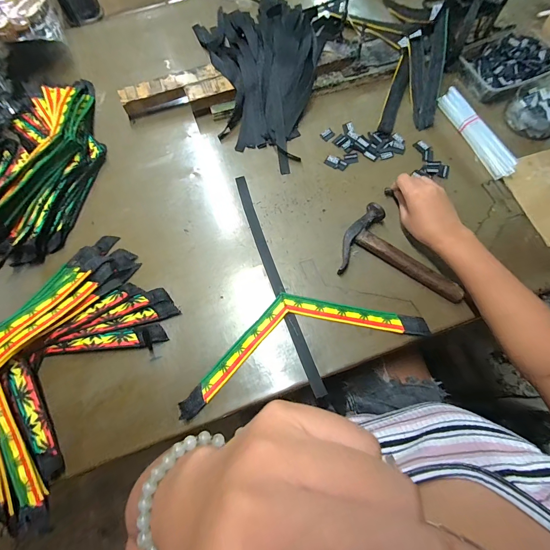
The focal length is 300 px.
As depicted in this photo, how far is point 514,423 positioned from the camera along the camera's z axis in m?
0.785

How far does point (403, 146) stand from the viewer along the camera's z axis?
537 mm

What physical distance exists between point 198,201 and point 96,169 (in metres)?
0.193

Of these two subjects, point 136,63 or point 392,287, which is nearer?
point 392,287

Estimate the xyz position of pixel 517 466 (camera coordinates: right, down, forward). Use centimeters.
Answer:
(17.9, 14.1, 22.3)

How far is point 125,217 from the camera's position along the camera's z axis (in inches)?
20.15

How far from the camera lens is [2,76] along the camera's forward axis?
0.546 metres

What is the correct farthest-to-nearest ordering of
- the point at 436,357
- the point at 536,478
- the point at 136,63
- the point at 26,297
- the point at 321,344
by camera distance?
the point at 436,357 → the point at 136,63 → the point at 26,297 → the point at 321,344 → the point at 536,478

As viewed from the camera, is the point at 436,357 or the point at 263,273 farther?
the point at 436,357

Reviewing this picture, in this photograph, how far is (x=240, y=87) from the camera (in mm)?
539

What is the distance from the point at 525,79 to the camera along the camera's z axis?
555mm

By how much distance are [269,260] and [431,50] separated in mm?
502

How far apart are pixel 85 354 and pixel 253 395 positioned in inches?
9.60

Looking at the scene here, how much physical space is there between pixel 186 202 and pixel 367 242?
30.4cm

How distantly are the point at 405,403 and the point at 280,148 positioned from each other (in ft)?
1.637

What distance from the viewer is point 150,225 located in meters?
0.504

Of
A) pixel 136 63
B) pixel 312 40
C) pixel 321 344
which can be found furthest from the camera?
pixel 136 63

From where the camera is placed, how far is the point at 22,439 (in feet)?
1.247

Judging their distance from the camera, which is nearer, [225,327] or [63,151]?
[225,327]

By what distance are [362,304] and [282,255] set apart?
0.143 metres

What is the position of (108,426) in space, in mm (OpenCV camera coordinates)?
(-221, 201, 401)

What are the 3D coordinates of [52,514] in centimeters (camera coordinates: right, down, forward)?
(-26.8, 28.9, 36.5)

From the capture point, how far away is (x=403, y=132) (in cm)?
55.4
